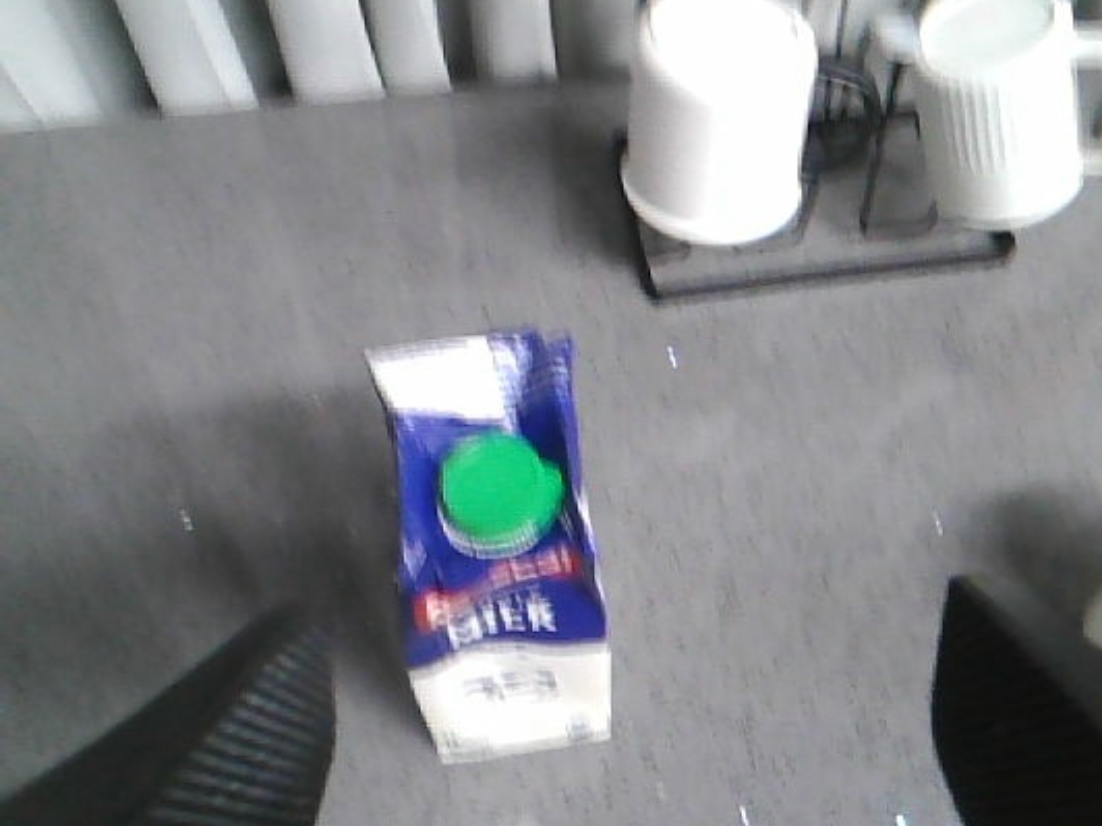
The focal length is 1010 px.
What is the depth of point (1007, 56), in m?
0.492
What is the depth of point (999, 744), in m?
0.093
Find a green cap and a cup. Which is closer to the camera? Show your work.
Green cap: pixel (500, 491), depth ≈ 30.6 cm
Cup: pixel (726, 61), depth ≈ 47.5 cm
Comparison: 30.6 < 47.5
Answer: green cap
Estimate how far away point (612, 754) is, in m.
0.451
